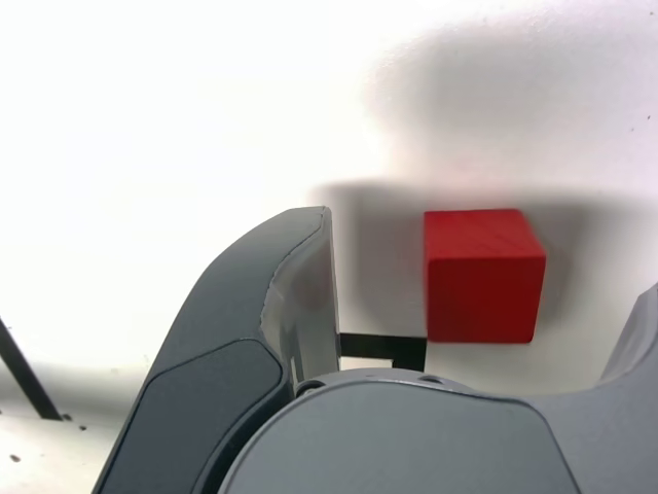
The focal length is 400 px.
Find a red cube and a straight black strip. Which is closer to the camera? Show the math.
Red cube: at (485, 257), depth ~ 14.4 cm
Straight black strip: at (14, 360), depth ~ 27.9 cm
Comparison: 14.4 < 27.9
Answer: red cube
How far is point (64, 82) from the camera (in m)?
0.17
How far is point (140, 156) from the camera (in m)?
0.18
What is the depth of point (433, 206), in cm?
17.4
